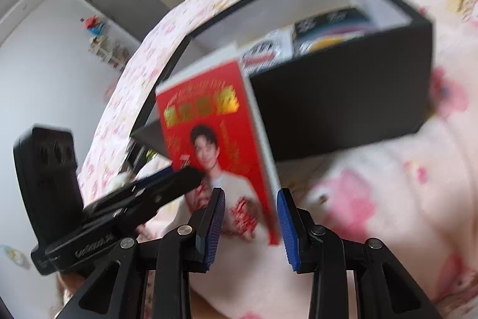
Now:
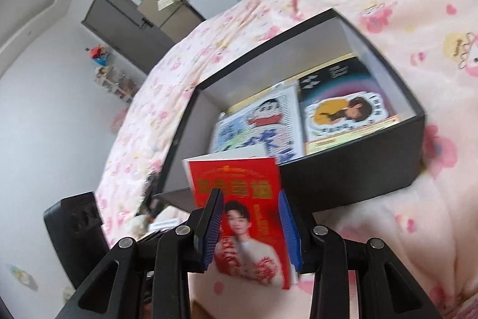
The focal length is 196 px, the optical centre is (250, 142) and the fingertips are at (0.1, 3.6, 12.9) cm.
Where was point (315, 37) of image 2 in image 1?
out of view
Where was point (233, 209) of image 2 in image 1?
[199, 134]
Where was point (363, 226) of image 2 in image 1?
[364, 173]
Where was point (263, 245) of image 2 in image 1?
[236, 179]
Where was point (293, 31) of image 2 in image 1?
out of view
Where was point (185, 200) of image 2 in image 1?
[156, 137]
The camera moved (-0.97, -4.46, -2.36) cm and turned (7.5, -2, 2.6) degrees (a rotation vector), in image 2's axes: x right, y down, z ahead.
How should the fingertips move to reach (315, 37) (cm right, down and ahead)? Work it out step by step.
Same point in image 1: out of view, so can't triangulate
Depth by eye ≈ 26.6 cm
Right of the camera ≈ 10.5 cm
Down from the camera ≈ -16.9 cm
Offset = (right, down, depth) - fingertips = (10.5, -16.9, 26.6) - (0.1, 3.6, 12.9) = (10.4, -20.5, 13.7) cm
Between the fingers? no
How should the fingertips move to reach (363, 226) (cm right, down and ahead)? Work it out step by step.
Same point in image 1: (364, 173)
Lens distortion: too large to triangulate
Depth by eye ≈ 15.5 cm
Right of the camera ≈ 11.1 cm
Down from the camera ≈ 8.2 cm
Offset = (right, down, depth) - fingertips = (11.1, 8.2, 15.5) - (0.1, 3.6, 12.9) = (11.0, 4.6, 2.6) cm
Between the fingers? no
